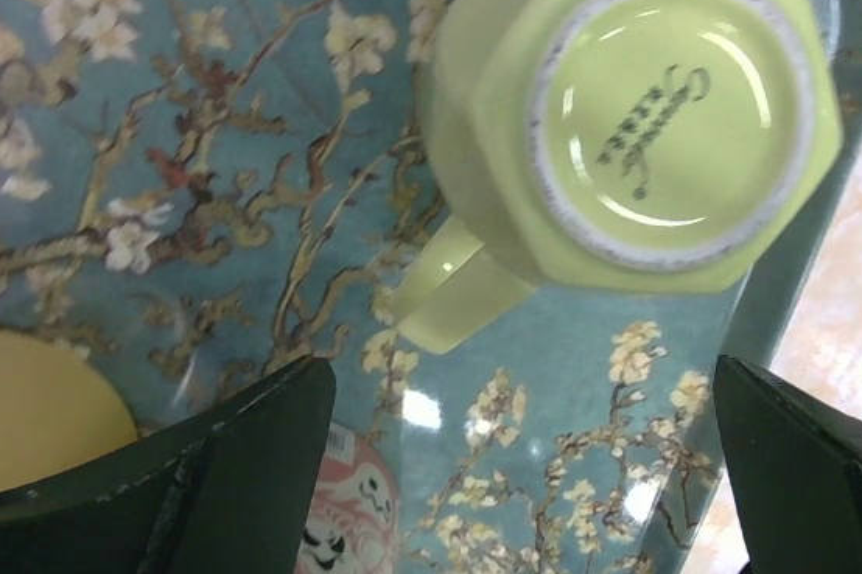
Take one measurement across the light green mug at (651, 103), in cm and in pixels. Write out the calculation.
True size ≈ 7.0 cm
Opposite edges: (429, 153), (827, 65)
Apparent size = sqrt((827 - 429)^2 + (153 - 65)^2) = 408 px
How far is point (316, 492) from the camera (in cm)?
20.1
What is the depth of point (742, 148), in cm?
10.9
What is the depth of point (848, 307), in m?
0.26
